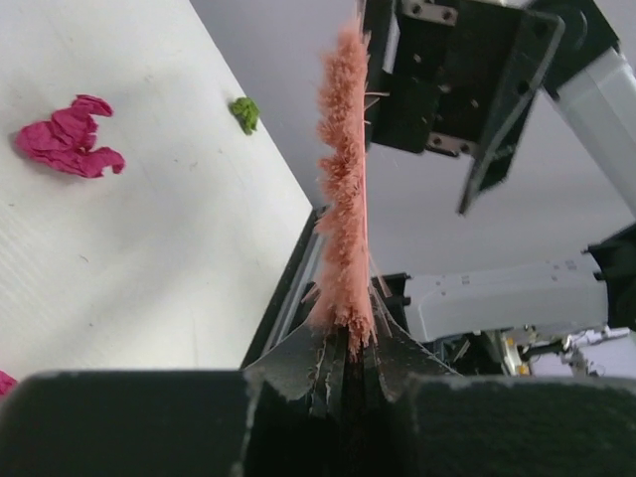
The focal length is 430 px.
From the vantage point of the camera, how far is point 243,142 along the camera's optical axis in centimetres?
58.8

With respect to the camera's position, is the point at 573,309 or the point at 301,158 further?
the point at 301,158

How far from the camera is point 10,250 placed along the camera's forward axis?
0.930 feet

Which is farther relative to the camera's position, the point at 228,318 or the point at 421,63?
the point at 228,318

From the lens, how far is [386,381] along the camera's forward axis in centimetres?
6.8

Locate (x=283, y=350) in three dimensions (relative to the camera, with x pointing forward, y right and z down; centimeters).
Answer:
(9.0, -0.7, 2.3)

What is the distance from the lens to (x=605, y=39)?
29.3 centimetres

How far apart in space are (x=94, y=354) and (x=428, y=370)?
0.291 m

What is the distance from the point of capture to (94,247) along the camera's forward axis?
13.18 inches

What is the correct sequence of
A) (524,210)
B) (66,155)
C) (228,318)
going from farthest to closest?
(524,210) → (228,318) → (66,155)

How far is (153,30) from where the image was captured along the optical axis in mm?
501

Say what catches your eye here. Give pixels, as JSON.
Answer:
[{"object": "bristles", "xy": [344, 199]}]

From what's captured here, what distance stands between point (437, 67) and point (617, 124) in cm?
16.8

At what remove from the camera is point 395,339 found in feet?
0.307

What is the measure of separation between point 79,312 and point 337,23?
0.515m

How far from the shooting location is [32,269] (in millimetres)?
291

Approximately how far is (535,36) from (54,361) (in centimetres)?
34.3

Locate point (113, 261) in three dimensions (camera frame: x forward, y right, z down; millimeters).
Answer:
(345, -155, 18)
